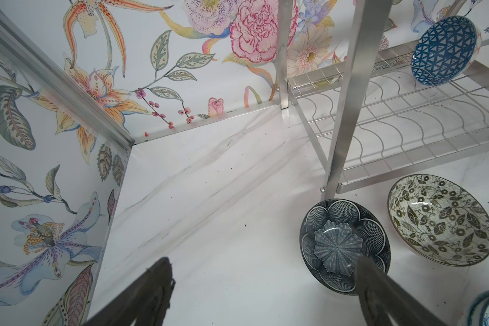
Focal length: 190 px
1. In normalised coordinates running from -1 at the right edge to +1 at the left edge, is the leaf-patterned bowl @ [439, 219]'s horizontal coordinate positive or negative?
Negative.
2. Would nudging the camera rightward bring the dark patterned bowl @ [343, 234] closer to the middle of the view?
Yes.
